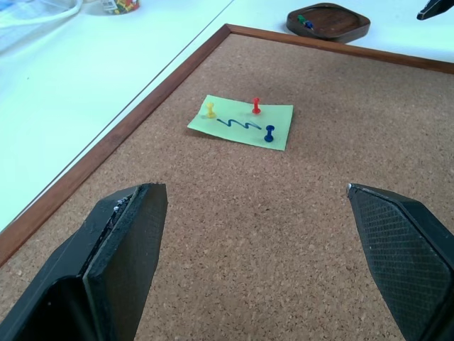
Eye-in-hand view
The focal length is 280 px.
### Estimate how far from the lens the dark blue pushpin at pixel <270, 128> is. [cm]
Roughly 22.0 cm from the viewpoint.

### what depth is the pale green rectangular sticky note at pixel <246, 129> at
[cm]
The pale green rectangular sticky note at pixel <246, 129> sits about 23.5 cm away.

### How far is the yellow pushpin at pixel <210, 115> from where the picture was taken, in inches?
9.7 in from the camera.

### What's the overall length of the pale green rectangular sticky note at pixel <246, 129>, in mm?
I'd guess 81 mm.

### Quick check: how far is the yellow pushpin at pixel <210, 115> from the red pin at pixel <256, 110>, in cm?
Approximately 4.1 cm.

